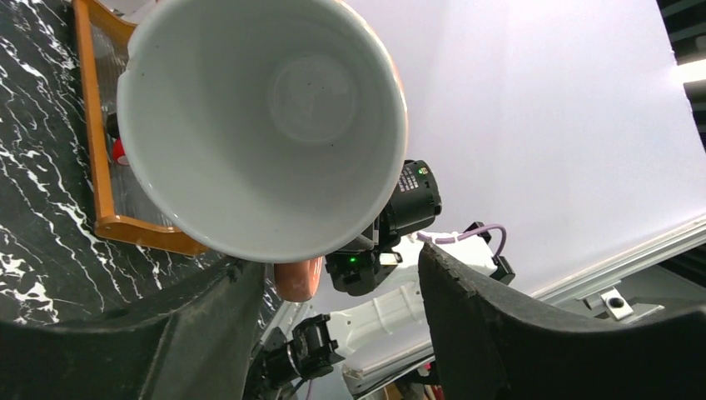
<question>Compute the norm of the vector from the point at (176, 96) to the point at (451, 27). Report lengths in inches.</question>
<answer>~30.7 inches</answer>
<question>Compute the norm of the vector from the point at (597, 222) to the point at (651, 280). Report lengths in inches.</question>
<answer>~116.6 inches</answer>
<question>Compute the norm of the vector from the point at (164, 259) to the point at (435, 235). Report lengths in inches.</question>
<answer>~15.8 inches</answer>
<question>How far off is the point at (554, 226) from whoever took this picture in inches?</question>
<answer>It's roughly 31.4 inches from the lens.</answer>
